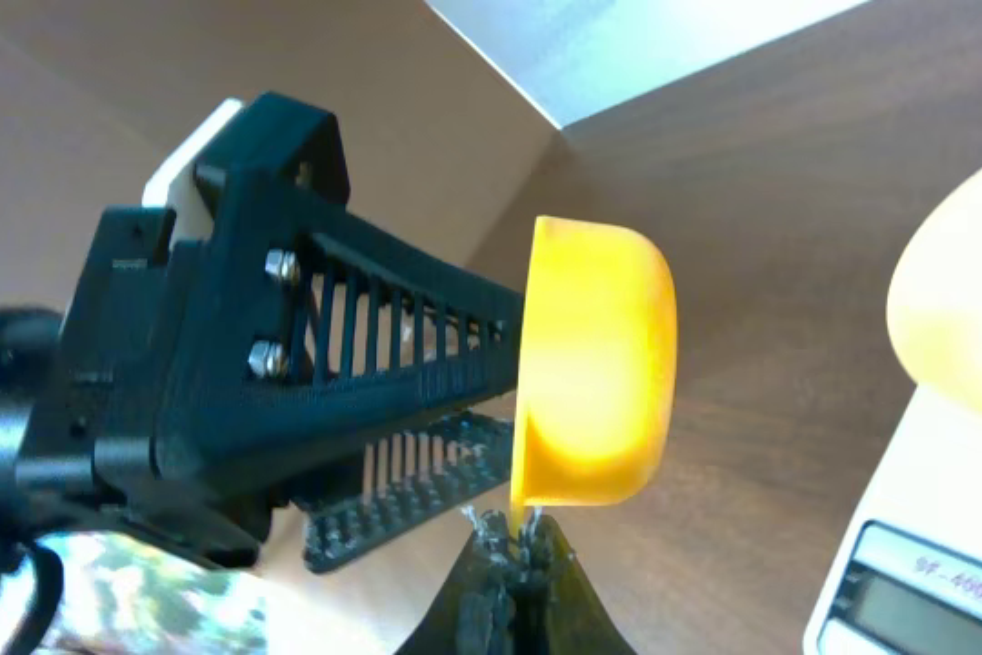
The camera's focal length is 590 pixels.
Trimming one side off the image so that the scale located at (973, 566) stays in, which side goes, the right or left? Format: JSON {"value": "left"}
If the scale located at (973, 566) swapped spots with whatever lies at the centre of the frame, would the centre item head left or right? Format: JSON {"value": "right"}
